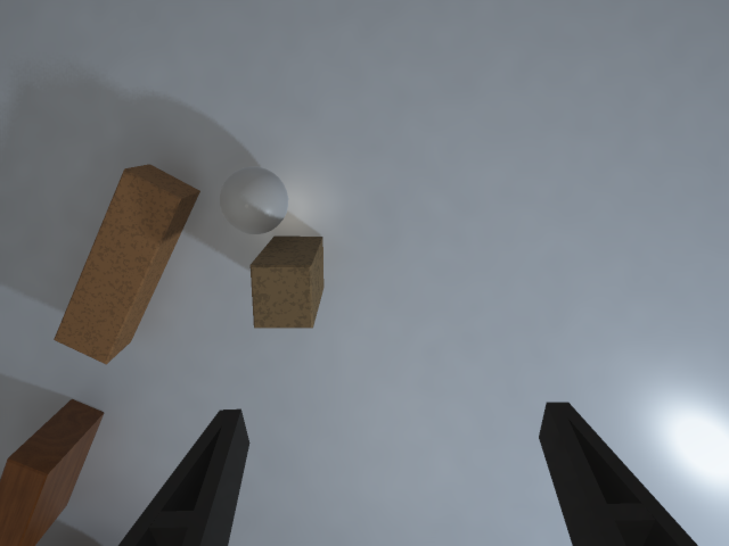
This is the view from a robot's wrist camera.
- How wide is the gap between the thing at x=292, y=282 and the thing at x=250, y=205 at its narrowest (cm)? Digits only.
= 0.5
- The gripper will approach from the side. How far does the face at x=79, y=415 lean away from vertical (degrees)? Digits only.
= 0
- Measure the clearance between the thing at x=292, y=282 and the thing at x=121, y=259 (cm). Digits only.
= 4.3
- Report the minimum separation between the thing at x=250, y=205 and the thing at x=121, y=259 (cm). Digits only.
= 1.4
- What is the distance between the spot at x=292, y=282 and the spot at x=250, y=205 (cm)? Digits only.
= 4.3
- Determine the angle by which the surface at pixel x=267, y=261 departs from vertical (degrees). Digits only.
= 2
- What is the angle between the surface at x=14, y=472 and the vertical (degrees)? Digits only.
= 90
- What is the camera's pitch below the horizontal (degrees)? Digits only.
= 74
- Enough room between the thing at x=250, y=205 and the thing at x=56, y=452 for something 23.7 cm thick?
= No
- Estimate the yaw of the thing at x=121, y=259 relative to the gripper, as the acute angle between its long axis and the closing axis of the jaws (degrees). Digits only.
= 59
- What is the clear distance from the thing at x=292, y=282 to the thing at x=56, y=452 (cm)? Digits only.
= 12.7
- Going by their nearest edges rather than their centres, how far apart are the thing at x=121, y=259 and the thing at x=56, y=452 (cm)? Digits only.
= 4.9
